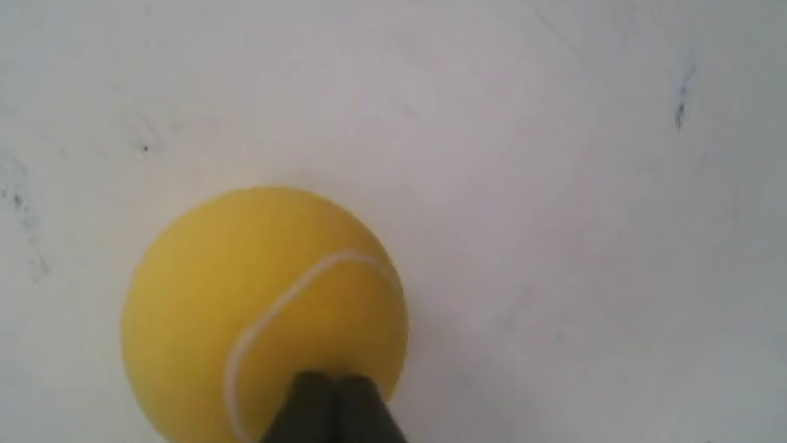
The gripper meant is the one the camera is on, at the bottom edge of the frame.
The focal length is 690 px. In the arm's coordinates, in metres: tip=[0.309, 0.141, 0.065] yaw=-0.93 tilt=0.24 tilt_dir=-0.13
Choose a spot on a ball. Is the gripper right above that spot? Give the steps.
Ball: pixel (263, 325)
Spot straight below the gripper: (290, 331)
Gap right in the image ≈ -0.012 m
Gap up in the image ≈ 0.016 m
Image right, in the arm's axes = (cos(yaw), sin(yaw)) = (cos(-0.93), sin(-0.93)) = (0.598, -0.802)
Image up, in the arm's axes = (-sin(yaw), cos(yaw)) = (0.802, 0.598)
Move = gap right × image right + gap up × image up = -0.012 × (0.598, -0.802) + 0.016 × (0.802, 0.598) = (0.006, 0.019) m
New position = tip + move = (0.309, 0.141) + (0.006, 0.019) = (0.315, 0.160) m
Distance to move = √(0.006² + 0.019²) = 0.01992 m
Lined up (within 0.02 m)? 0.01992 < 0.02, so yes
